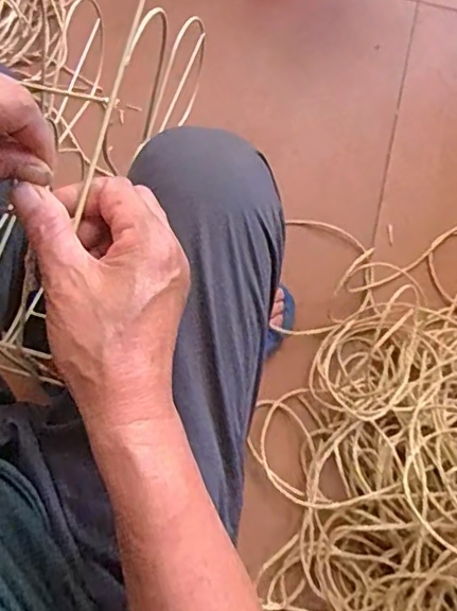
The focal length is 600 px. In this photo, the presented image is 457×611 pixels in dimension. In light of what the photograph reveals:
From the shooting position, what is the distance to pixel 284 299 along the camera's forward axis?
872 millimetres

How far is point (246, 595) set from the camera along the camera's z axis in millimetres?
334

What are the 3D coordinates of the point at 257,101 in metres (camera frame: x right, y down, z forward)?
(0.047, -0.331, 0.929)

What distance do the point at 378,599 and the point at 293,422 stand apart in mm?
218

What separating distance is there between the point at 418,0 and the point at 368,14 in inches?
3.61

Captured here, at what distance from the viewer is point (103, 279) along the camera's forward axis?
0.317 m

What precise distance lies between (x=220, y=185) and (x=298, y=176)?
1.781ft

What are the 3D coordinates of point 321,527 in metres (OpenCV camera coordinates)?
(0.114, 0.265, 0.830)

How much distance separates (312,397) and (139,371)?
601 millimetres

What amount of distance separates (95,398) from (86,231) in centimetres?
9.9

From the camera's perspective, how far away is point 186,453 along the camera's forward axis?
32.9 cm

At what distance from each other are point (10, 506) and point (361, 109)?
77.3 cm

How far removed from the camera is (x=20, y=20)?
2.867 ft

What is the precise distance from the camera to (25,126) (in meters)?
0.296

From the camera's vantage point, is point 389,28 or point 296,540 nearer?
point 296,540

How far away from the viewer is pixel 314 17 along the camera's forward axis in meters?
0.935

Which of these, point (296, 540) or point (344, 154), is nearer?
point (296, 540)

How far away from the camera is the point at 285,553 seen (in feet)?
2.743

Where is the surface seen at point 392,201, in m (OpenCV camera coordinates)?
(0.251, -0.166, 0.922)

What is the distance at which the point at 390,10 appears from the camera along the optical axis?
94.8cm

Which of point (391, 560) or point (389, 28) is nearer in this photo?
point (391, 560)
